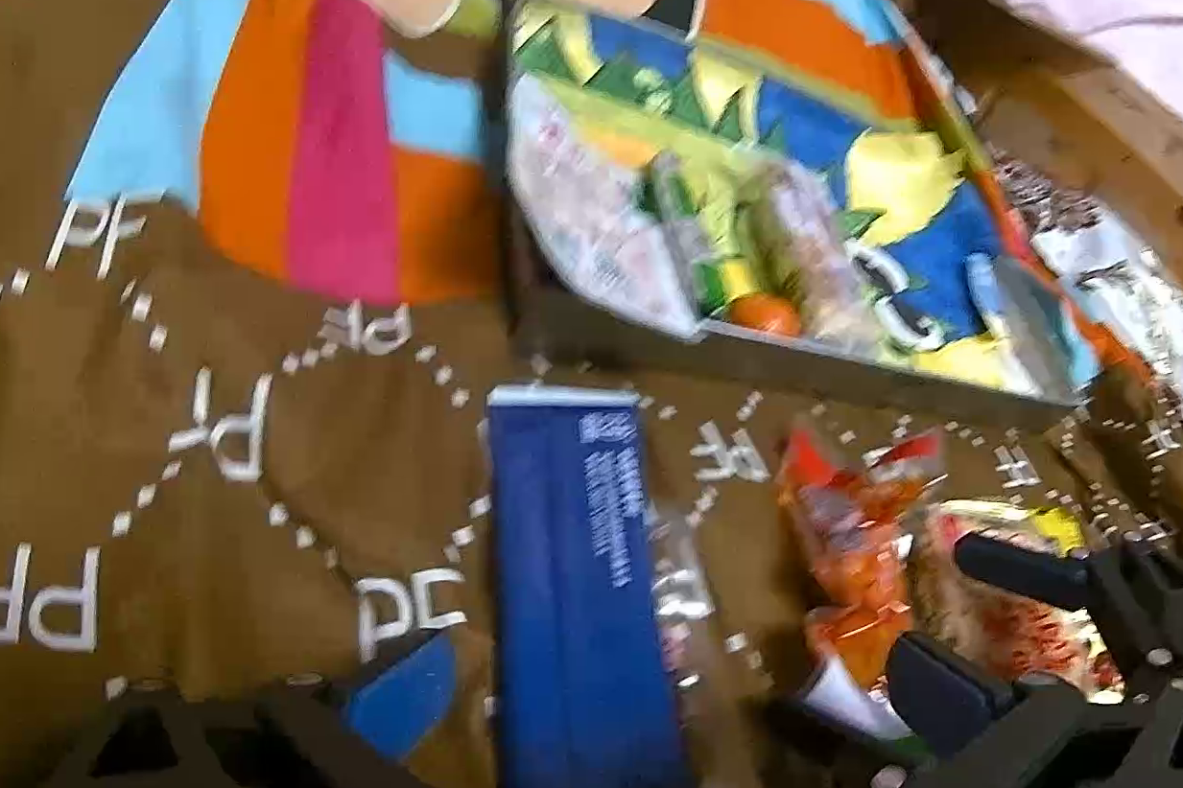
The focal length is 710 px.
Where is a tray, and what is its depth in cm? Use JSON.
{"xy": [789, 368], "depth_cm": 29.6}
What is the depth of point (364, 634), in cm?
14.0
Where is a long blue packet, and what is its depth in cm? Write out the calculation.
Location: (584, 607)
Endpoints: (497, 611), (655, 606)
Span in the image = √((655 − 497)² + (611 − 606)²) = 158 px
Physical span ≈ 3.8 cm
Distance = focal length × physical span / span in the image = 710 × 3.8 / 158 = 17.1 cm
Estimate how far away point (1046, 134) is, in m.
0.678
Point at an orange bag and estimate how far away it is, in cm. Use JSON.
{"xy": [846, 540], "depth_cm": 22.9}
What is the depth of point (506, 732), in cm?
14.1
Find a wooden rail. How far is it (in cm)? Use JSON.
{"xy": [1135, 155], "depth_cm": 58.0}
